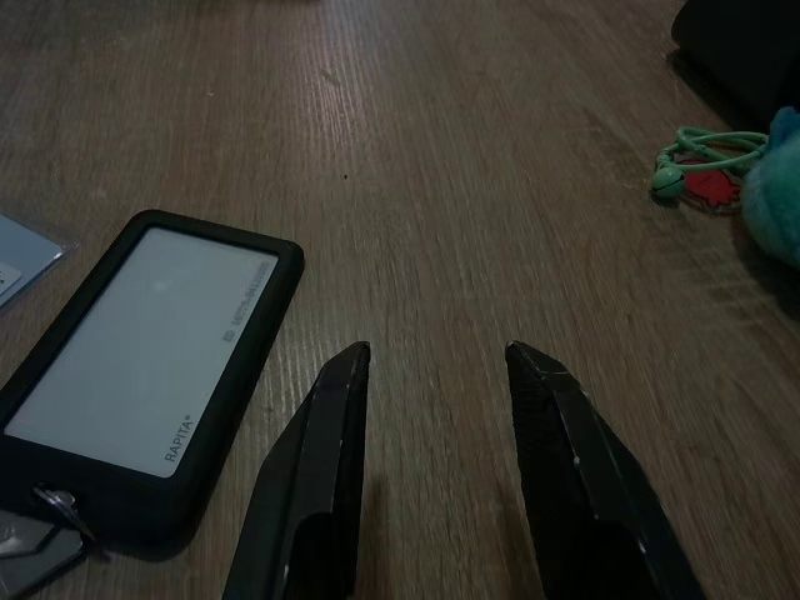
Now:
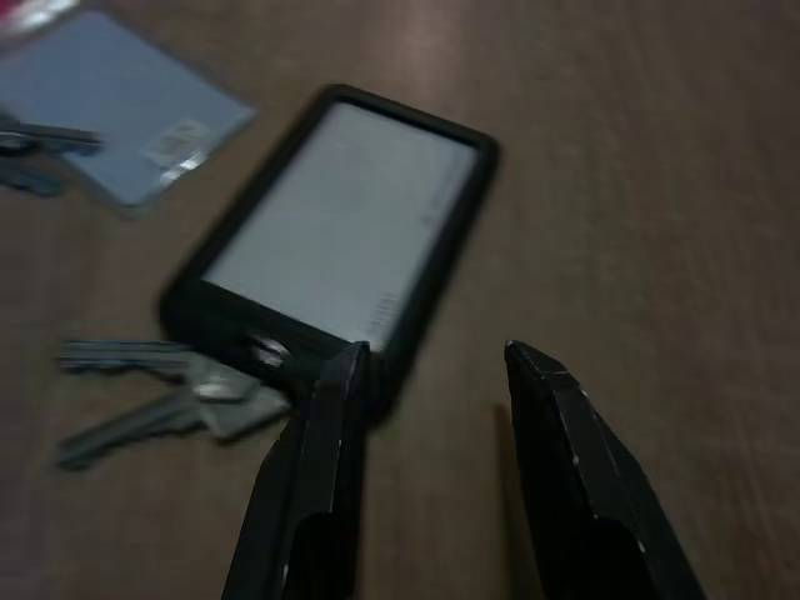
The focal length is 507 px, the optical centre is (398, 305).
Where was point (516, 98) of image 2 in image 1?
[323, 200]
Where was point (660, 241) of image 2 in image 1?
[450, 321]
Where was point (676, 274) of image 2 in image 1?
[464, 350]
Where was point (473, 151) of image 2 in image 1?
[275, 260]
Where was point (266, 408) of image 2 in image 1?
[66, 552]
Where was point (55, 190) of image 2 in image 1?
out of view
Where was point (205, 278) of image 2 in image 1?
[7, 431]
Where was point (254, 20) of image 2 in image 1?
[73, 154]
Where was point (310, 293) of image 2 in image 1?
[111, 427]
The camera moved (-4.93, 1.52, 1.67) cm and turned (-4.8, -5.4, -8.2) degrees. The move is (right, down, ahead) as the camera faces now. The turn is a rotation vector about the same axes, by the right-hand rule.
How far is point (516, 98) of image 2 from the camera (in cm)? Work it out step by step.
Match in image 1: (323, 200)
Lens distortion: small
Without the rotation = (323, 200) rotated by (4.8, 5.4, 8.2) degrees = (389, 150)
Parallax in x = 389 - 516 = -127 px
Pixels from centre = 389 - 398 = -9 px
Depth = (focal length * move right - pixels from centre * move ahead) / parallax = (507 * (-4.93) - (-9) * 1.67) / (-127) = (-2499.51 - (-15.03)) / (-127) = -2484.48 / (-127) = 19.6 cm
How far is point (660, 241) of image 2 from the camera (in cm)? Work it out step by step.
Match in image 1: (450, 321)
Lens distortion: small
Without the rotation = (450, 321) rotated by (4.8, 5.4, 8.2) degrees = (499, 289)
Parallax in x = 499 - 660 = -161 px
Pixels from centre = 499 - 398 = 101 px
Depth = (focal length * move right - pixels from centre * move ahead) / parallax = (507 * (-4.93) - 101 * 1.67) / (-161) = (-2499.51 - 168.67) / (-161) = -2668.18 / (-161) = 16.6 cm
